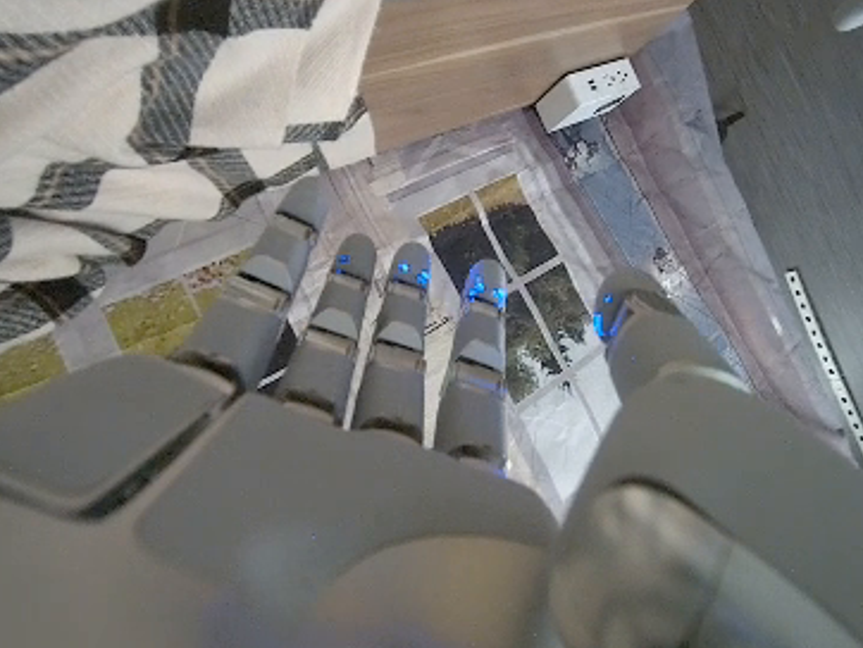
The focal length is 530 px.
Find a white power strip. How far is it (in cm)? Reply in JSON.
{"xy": [599, 86], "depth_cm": 74.0}
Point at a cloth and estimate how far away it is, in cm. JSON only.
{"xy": [15, 53], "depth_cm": 22.6}
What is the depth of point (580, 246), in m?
0.74
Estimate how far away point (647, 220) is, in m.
0.83
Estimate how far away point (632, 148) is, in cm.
85.8
